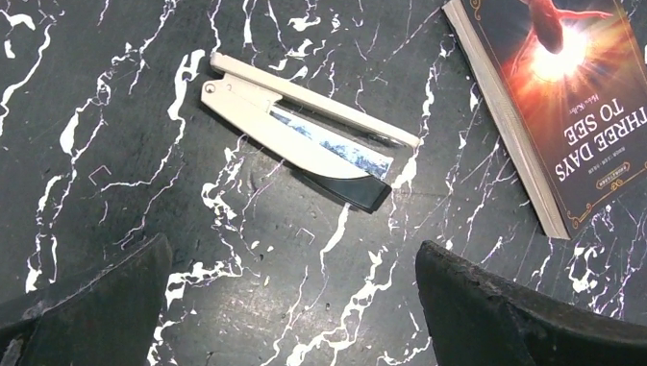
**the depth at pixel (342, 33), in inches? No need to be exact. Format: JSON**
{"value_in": 12}

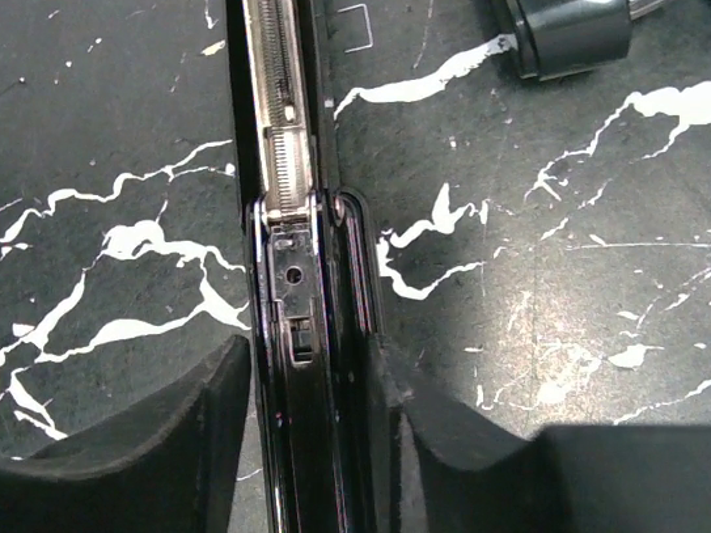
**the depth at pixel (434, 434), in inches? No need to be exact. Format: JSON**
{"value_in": 3}

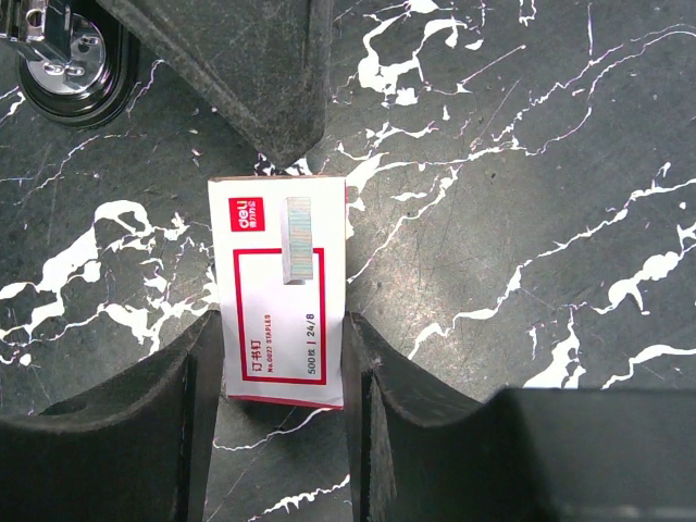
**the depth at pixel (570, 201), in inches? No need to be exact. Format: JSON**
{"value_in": 7}

